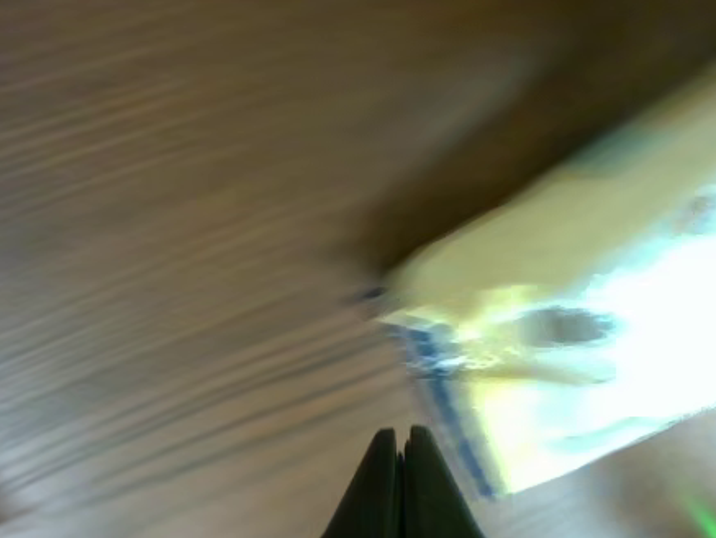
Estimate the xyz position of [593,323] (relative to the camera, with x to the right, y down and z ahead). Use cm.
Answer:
(6.5, 1.5, 14.2)

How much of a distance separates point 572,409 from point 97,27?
16.0 cm

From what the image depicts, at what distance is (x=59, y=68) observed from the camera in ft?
0.368

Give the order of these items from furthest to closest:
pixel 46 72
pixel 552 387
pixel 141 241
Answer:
pixel 552 387 > pixel 141 241 > pixel 46 72

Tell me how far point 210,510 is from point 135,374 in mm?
61

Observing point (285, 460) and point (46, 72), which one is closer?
point (46, 72)

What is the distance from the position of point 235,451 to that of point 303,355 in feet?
0.132

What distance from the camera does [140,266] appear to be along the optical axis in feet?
0.445

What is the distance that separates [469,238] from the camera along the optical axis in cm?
14.6

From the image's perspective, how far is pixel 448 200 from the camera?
14.9 centimetres

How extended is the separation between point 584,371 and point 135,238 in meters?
0.127

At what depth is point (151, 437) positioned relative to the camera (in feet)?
0.526

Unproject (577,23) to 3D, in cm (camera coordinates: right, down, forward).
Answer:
(5.8, -6.4, 13.4)

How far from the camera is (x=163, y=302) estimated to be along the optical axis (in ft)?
0.464

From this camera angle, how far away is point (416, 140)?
0.138 m

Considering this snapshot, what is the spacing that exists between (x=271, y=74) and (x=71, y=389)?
3.81 inches

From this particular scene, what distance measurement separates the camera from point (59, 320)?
13.7 cm

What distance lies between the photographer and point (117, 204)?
0.418ft

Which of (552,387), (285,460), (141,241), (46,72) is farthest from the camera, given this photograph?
(285,460)

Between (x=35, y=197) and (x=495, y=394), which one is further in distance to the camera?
(x=495, y=394)

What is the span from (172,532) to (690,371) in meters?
0.175

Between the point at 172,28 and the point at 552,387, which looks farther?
the point at 552,387

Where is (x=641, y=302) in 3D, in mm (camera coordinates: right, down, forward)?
(78, 9, 140)
